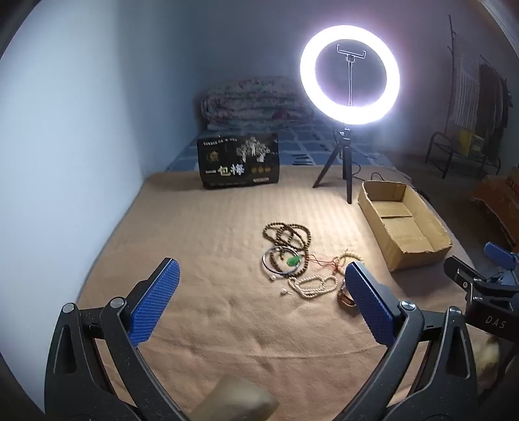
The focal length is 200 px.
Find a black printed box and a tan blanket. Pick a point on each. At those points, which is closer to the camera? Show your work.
Black printed box: pixel (229, 161), depth ≈ 55.9 cm
Tan blanket: pixel (227, 320), depth ≈ 27.8 cm
Comparison: 27.8 < 55.9
Closer to the camera: tan blanket
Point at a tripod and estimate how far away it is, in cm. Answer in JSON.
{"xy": [344, 143], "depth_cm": 48.7}
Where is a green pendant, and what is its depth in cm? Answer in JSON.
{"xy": [292, 262], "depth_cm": 36.7}
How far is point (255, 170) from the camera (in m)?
0.58
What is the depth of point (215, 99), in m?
1.05
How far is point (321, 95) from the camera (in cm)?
41.8
